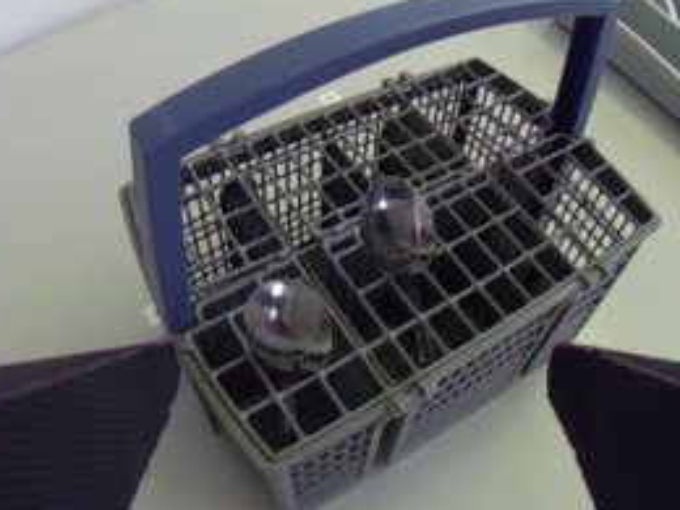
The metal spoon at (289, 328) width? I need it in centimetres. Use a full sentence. In reality, the metal spoon at (289, 328) is 3.0 cm wide.
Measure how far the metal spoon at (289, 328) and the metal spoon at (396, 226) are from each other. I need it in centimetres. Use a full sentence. The metal spoon at (289, 328) and the metal spoon at (396, 226) are 5.5 cm apart.
